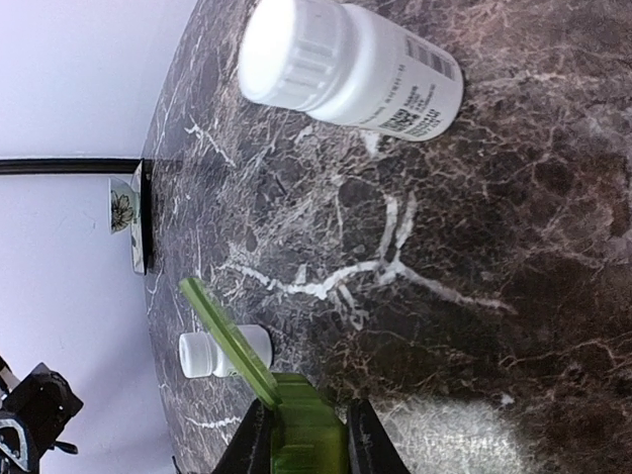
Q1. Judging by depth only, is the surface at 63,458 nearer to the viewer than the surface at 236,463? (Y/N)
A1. N

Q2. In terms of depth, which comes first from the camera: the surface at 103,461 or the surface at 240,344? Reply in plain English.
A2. The surface at 240,344, by the look of it.

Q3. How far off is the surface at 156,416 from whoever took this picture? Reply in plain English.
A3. About 661 mm.

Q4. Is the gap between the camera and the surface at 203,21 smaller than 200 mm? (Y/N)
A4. N

